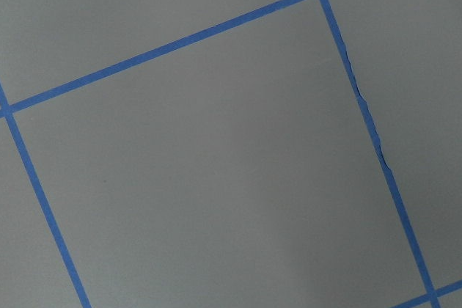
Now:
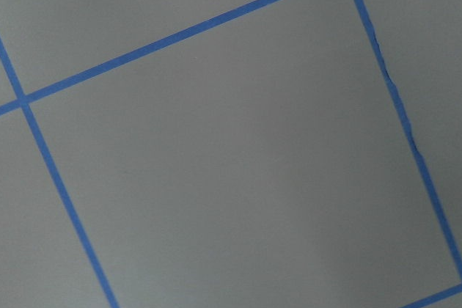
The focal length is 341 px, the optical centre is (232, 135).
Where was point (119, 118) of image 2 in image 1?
[100, 128]
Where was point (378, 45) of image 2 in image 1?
[349, 63]
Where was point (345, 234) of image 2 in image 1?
[316, 243]
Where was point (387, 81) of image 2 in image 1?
[358, 98]
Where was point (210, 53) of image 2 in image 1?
[189, 67]
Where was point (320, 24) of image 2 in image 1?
[294, 42]
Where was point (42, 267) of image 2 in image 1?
[21, 273]
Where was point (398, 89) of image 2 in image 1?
[368, 105]
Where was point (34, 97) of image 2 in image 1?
[18, 108]
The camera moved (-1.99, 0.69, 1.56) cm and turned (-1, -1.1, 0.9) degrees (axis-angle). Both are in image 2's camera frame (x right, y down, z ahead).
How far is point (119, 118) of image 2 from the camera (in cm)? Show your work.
In image 1: (100, 128)
Lens distortion: small
Without the rotation = (100, 128) rotated by (1, 1.1, -0.9) degrees = (107, 124)
Shift in x = 107 − 119 = -12 px
Pixels from centre = 107 − 232 = -125 px
Depth = (focal length × move right − pixels from centre × move ahead) ÷ shift = (341 × (-1.99) − (-125) × 1.56) ÷ (-12) = (-678.59 − (-195)) ÷ (-12) = -483.59 ÷ (-12) = 40.3 cm
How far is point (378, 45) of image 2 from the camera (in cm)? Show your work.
In image 1: (349, 63)
Lens distortion: small
Without the rotation = (349, 63) rotated by (1, 1.1, -0.9) degrees = (356, 54)
Shift in x = 356 − 378 = -22 px
Pixels from centre = 356 − 232 = 124 px
Depth = (focal length × move right − pixels from centre × move ahead) ÷ shift = (341 × (-1.99) − 124 × 1.56) ÷ (-22) = (-678.59 − 193.44) ÷ (-22) = -872.03 ÷ (-22) = 39.6 cm
